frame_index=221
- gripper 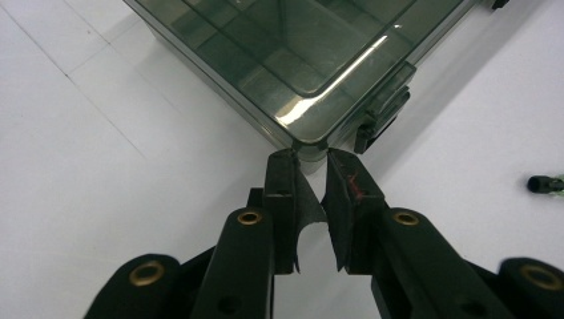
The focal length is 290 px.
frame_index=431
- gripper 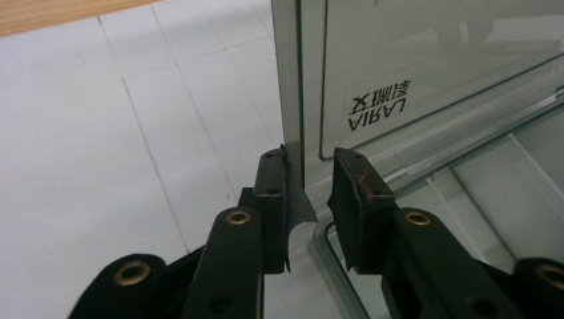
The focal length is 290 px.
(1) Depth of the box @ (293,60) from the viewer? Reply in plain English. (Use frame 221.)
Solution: The box @ (293,60) sits 10.7cm from the camera.
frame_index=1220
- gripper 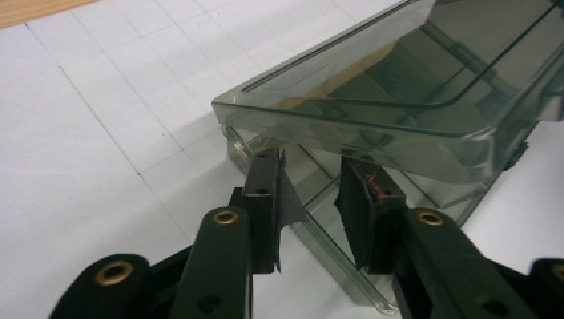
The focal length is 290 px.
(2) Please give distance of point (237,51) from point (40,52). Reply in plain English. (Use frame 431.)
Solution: The Euclidean distance from point (237,51) to point (40,52) measures 10.9cm.
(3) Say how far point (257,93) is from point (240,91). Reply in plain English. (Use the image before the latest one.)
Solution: The distance from point (257,93) to point (240,91) is 1.0cm.
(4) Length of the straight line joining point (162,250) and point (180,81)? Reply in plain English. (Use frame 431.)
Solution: The straight-line distance between point (162,250) and point (180,81) is 9.2cm.
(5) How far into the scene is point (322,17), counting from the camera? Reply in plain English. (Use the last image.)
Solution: The distance from the camera to point (322,17) is 38.8cm.
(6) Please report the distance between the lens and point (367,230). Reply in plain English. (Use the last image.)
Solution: Point (367,230) sits 8.0cm from the camera.
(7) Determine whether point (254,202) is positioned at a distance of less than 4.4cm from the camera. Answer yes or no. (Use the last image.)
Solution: no
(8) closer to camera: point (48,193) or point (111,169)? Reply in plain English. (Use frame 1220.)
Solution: Between point (48,193) and point (111,169), the one that comes first in depth is point (48,193).
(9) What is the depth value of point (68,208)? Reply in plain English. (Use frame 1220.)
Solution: Along the camera's viewing axis, point (68,208) is 16.4cm out.
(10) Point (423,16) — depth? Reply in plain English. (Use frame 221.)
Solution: Point (423,16) is at a depth of 10.7cm.
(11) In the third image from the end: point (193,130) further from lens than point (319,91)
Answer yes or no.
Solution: yes
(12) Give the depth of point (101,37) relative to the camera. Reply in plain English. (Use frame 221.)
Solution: The picture puts point (101,37) at a depth of 17.4cm.
